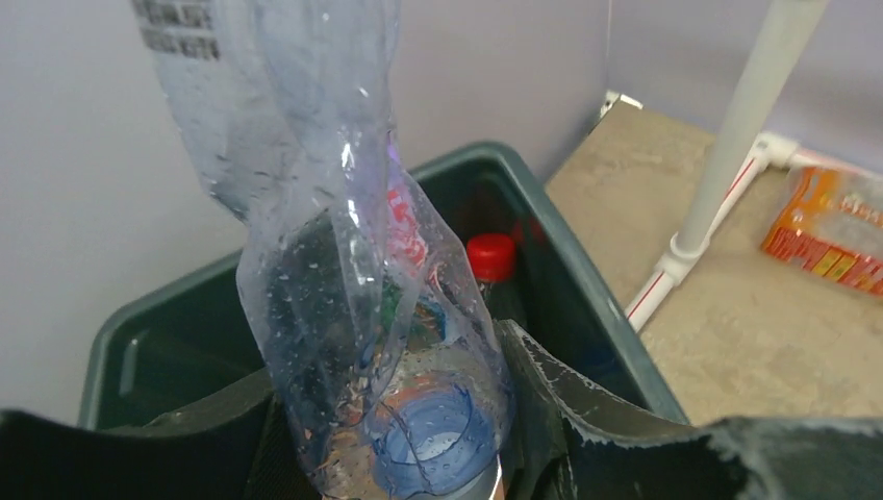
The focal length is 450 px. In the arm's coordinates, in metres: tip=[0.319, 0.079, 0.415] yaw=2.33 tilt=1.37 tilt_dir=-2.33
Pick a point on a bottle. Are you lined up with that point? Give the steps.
Bottle: at (366, 313)
Going straight down, the gripper lands at: (424, 326)
Error right in the image ≈ 0.007 m, ignoring height (the point only appears left of the landing spot because of the viewpoint)
Error up in the image ≈ -0.020 m, ignoring height (the point only appears above the landing spot because of the viewpoint)
Image right, in the arm's axes = (cos(yaw), sin(yaw)) = (cos(2.33), sin(2.33)) = (-0.688, 0.725)
Image up, in the arm's axes = (-sin(yaw), cos(yaw)) = (-0.725, -0.688)
Move = error right * image right + error up * image up = 0.007 * (-0.688, 0.725) + (-0.020) * (-0.725, -0.688) = (0.010, 0.019) m
New position = tip + move = (0.319, 0.079) + (0.010, 0.019) = (0.329, 0.098) m
Length of the move = sqrt(0.010^2 + 0.019^2) = 0.021 m
Lined up (within 0.02 m)? 0.021 >= 0.02, so no
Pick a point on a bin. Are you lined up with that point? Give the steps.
Bin: at (173, 348)
Going straight down, the gripper lands at: (424, 326)
Error right in the image ≈ -0.196 m
Error up in the image ≈ 0.036 m, ignoring height (the point only appears below the landing spot because of the viewpoint)
Image right, in the arm's axes = (cos(yaw), sin(yaw)) = (cos(2.33), sin(2.33)) = (-0.688, 0.725)
Image up, in the arm's axes = (-sin(yaw), cos(yaw)) = (-0.725, -0.688)
Move = error right * image right + error up * image up = -0.196 * (-0.688, 0.725) + 0.036 * (-0.725, -0.688) = (0.109, -0.167) m
New position = tip + move = (0.319, 0.079) + (0.109, -0.167) = (0.428, -0.088) m
Length of the move = sqrt(0.109^2 + (-0.167)^2) = 0.199 m
Lined up (within 0.02 m)? 0.199 >= 0.02, so no
